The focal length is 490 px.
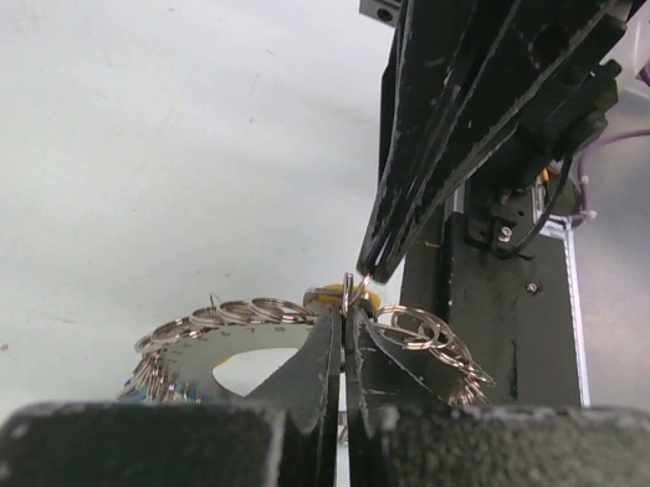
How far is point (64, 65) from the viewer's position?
44.2 centimetres

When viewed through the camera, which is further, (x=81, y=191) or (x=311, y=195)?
(x=311, y=195)

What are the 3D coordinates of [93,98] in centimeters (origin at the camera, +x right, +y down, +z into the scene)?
(-19.9, -12.5, 43.1)

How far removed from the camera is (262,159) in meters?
0.440

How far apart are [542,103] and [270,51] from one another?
28.5 centimetres

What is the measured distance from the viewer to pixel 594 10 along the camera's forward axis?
10.6cm

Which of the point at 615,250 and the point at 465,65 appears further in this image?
the point at 615,250

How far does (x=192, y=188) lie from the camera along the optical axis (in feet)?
1.331

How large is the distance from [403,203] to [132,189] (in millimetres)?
308

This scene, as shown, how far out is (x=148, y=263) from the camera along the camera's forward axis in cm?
36.2

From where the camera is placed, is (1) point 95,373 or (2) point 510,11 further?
(1) point 95,373

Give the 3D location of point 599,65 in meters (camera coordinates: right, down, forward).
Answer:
(0.203, -0.132, 0.351)

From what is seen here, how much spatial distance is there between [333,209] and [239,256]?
0.316ft

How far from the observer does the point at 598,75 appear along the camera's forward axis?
352mm

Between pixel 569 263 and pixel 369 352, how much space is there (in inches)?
16.67

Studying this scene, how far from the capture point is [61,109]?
416 millimetres

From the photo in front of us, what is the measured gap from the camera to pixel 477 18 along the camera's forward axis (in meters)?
0.116

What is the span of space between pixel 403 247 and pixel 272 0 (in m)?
0.509

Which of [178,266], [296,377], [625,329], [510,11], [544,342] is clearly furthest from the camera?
[625,329]

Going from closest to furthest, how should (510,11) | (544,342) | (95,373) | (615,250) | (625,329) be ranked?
(510,11) → (95,373) → (544,342) → (625,329) → (615,250)

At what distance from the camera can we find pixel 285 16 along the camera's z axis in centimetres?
55.4

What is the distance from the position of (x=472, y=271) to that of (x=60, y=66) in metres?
0.406

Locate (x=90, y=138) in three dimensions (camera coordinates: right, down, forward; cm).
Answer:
(-19.2, -8.6, 40.9)
